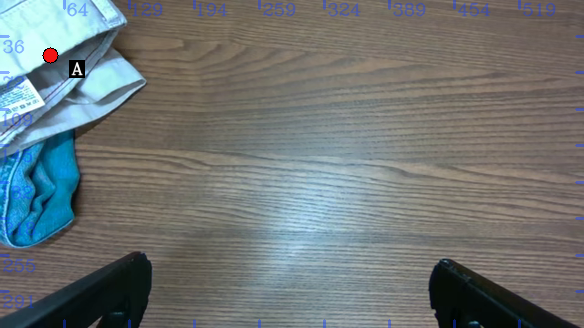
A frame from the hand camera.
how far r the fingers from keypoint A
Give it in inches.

9.4 inches.

